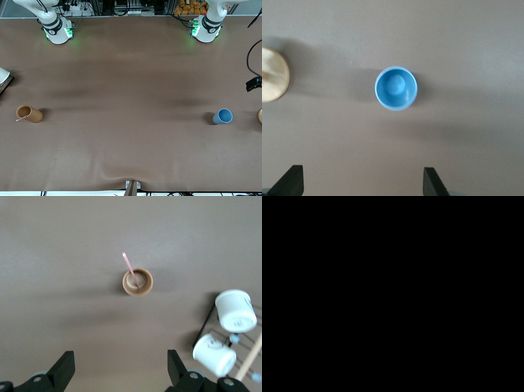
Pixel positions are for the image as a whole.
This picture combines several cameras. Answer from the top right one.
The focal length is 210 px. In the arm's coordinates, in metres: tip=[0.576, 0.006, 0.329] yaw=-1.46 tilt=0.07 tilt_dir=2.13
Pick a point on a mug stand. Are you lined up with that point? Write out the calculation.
Mug stand: at (270, 84)
Spot straight below the gripper: (381, 110)
Gap right in the picture ≈ -0.261 m
Gap up in the picture ≈ 0.068 m
Picture right, in the arm's axes = (cos(yaw), sin(yaw)) = (cos(-1.46), sin(-1.46)) = (0.111, -0.994)
Picture up, in the arm's axes = (-sin(yaw), cos(yaw)) = (0.994, 0.111)
Move = gap right · picture right + gap up · picture up = -0.261 · (0.111, -0.994) + 0.068 · (0.994, 0.111) = (0.039, 0.267) m
New position = tip + move = (0.576, 0.006) + (0.039, 0.267) = (0.615, 0.273) m
Length of the move = √(0.039² + 0.267²) = 0.270 m
Lined up (within 0.02 m)? 0.270 ≥ 0.02, so no
